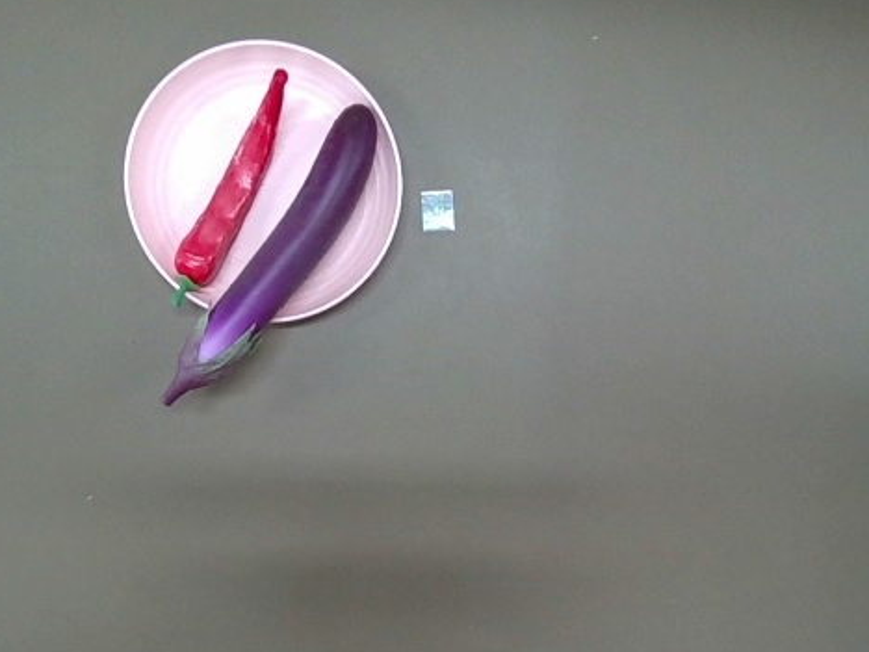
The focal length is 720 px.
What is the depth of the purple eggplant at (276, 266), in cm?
51.0
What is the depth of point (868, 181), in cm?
55.9
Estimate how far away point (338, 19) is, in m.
0.528
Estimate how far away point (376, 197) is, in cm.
53.5
